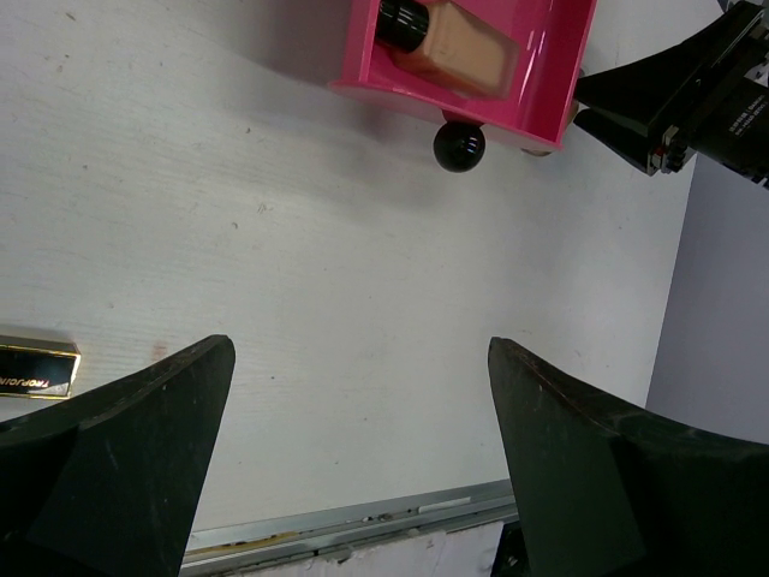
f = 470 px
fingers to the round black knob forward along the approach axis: 15.5 centimetres
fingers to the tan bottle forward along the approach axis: 16.4 centimetres
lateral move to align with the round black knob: 5.3 centimetres to the right
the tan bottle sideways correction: 3.6 centimetres to the right
